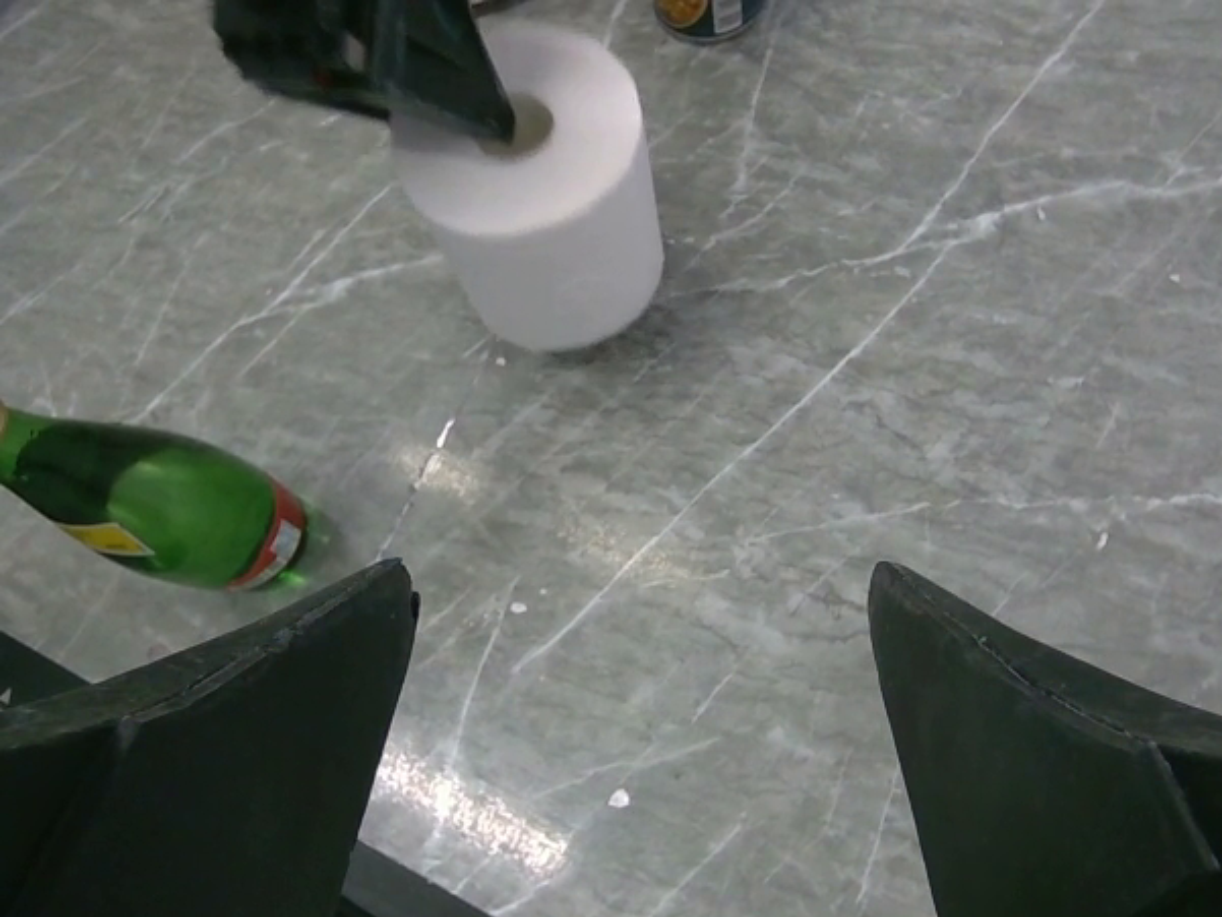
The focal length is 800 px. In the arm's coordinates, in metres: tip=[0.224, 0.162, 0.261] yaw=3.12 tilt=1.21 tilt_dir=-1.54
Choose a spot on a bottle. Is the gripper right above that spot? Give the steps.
Bottle: at (159, 503)
Spot straight below the gripper: (737, 690)
Error right in the picture ≈ -0.238 m
Error up in the picture ≈ 0.071 m
Picture right, in the arm's axes = (cos(yaw), sin(yaw)) = (cos(3.12), sin(3.12)) = (-1.000, 0.022)
Picture up, in the arm's axes = (-sin(yaw), cos(yaw)) = (-0.022, -1.000)
Move = error right × picture right + error up × picture up = -0.238 × (-1.000, 0.022) + 0.071 × (-0.022, -1.000) = (0.236, -0.076) m
Target = tip + move = (0.224, 0.162) + (0.236, -0.076) = (0.460, 0.086) m
Length of the move = √(0.236² + (-0.076)²) = 0.248 m
Lined up (within 0.02 m)? 0.248 ≥ 0.02, so no
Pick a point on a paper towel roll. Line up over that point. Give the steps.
Paper towel roll: at (543, 224)
Spot straight below the gripper: (737, 690)
Error right in the picture ≈ -0.063 m
Error up in the picture ≈ 0.171 m
Picture right, in the arm's axes = (cos(yaw), sin(yaw)) = (cos(3.12), sin(3.12)) = (-1.000, 0.022)
Picture up, in the arm's axes = (-sin(yaw), cos(yaw)) = (-0.022, -1.000)
Move = error right × picture right + error up × picture up = -0.063 × (-1.000, 0.022) + 0.171 × (-0.022, -1.000) = (0.059, -0.172) m
Target = tip + move = (0.224, 0.162) + (0.059, -0.172) = (0.283, -0.010) m
Length of the move = √(0.059² + (-0.172)²) = 0.182 m
Lined up already (within 0.02 m)? 0.182 ≥ 0.02, so no
